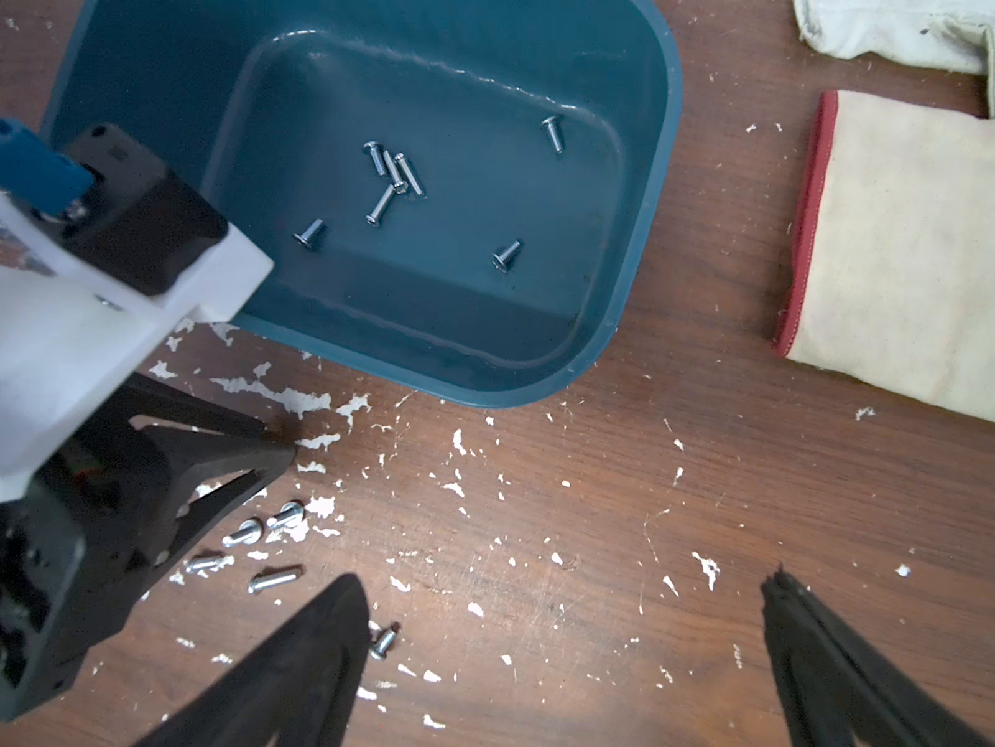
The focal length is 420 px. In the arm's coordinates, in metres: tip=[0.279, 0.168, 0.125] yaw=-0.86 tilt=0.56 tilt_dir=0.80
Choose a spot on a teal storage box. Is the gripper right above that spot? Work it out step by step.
Teal storage box: pixel (453, 63)
Going straight down, the gripper lands at: (573, 494)
Gap right in the image ≈ -0.068 m
Gap up in the image ≈ 0.213 m
Image right, in the arm's axes = (cos(yaw), sin(yaw)) = (cos(-0.86), sin(-0.86)) = (0.652, -0.758)
Image up, in the arm's axes = (-sin(yaw), cos(yaw)) = (0.758, 0.652)
Move = gap right × image right + gap up × image up = -0.068 × (0.652, -0.758) + 0.213 × (0.758, 0.652) = (0.117, 0.190) m
New position = tip + move = (0.279, 0.168) + (0.117, 0.190) = (0.396, 0.358) m
Distance to move = √(0.117² + 0.190²) = 0.223 m
Lined up (within 0.02 m)? 0.223 ≥ 0.02, so no
